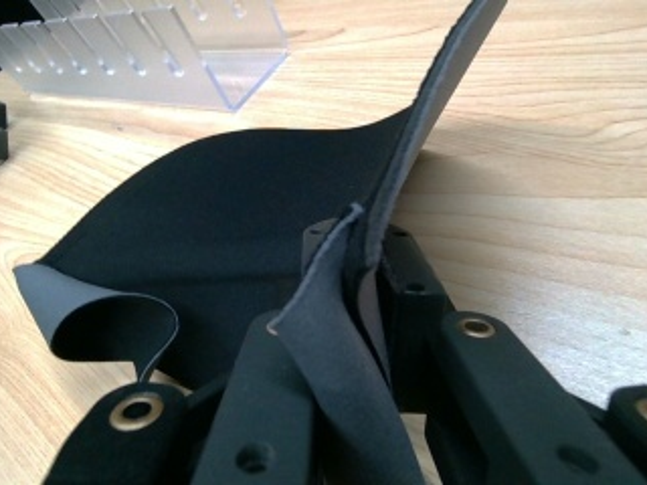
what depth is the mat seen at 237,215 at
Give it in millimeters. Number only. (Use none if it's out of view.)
202
